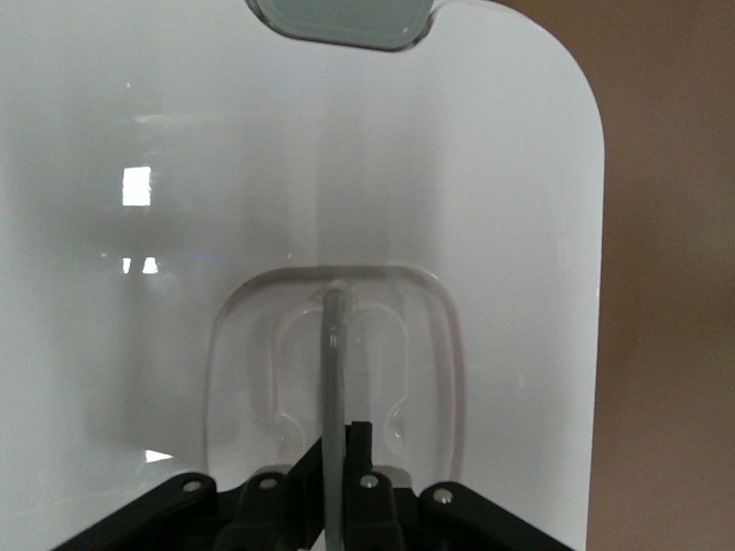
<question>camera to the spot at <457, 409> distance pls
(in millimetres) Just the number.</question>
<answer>252</answer>
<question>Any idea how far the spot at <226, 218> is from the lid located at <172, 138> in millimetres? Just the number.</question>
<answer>43</answer>
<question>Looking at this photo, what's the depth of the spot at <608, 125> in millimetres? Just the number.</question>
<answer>340</answer>
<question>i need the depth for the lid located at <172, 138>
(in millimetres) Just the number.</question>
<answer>205</answer>
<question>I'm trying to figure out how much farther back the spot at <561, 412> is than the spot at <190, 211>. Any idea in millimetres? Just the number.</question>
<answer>56</answer>
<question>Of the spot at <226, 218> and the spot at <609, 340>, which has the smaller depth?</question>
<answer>spot at <226, 218></answer>
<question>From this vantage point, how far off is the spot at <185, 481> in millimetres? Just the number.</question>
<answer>116</answer>
